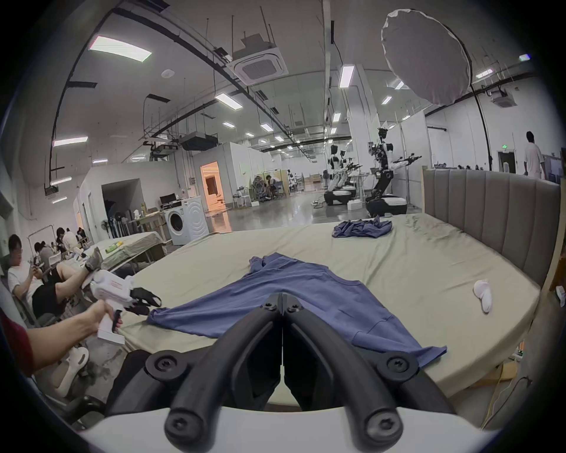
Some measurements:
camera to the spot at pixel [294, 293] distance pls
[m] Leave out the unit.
0.499

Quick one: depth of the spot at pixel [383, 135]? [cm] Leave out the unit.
218.3

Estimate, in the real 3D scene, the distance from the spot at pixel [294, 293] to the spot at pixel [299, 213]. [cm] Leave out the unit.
363.1

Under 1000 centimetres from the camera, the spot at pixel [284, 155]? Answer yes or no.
yes

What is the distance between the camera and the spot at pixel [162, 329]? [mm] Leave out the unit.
366

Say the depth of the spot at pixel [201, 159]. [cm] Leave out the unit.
711.1

